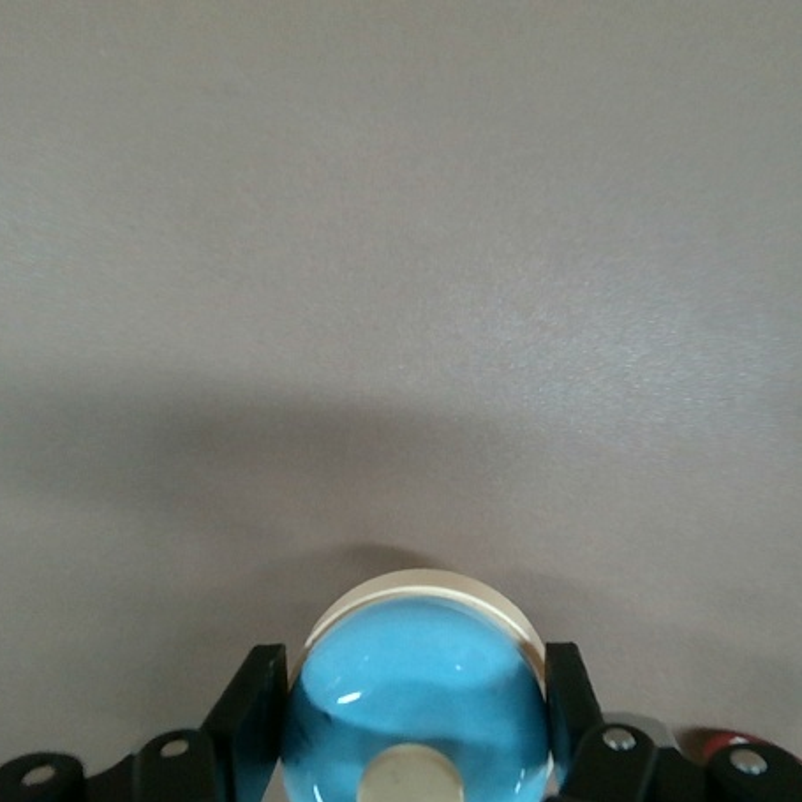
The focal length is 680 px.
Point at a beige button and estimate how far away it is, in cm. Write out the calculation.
Location: (409, 794)
Opposite edges: (358, 794), (462, 794)
Size in the image = 462 - 358 = 104 px
Actual size ≈ 1.9 cm
Distance from the camera = focal length * actual size / size in the image = 680 * 1.9 / 104 = 12.4 cm
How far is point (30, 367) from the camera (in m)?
0.195
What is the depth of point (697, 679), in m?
0.205
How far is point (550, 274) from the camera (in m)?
0.198
